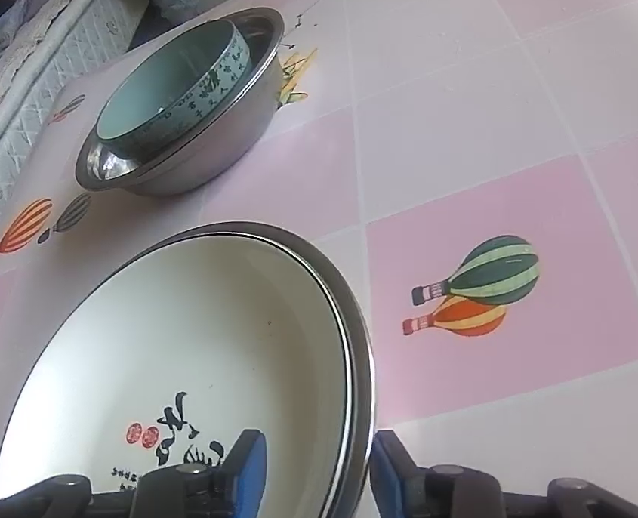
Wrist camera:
Relative to the camera, pixel 425,300 sits at a depth of 0.210 meters.
Relative to the camera, pixel 603,436 sits at a depth of 0.147 meters.
Relative to the camera, pixel 408,84 sits at a depth of 0.299 meters.
Relative to the camera, pixel 271,165 sits at a depth of 0.317 meters.
Relative to the camera, pixel 342,9 sits at a depth of 0.401 meters.
Relative to the camera, pixel 257,284 sits at a depth of 0.216 meters.
Pixel 105,46 has a depth from the camera of 1.286 meters.
As the crow flies, pixel 105,46 to pixel 257,284 is 1.309 meters.
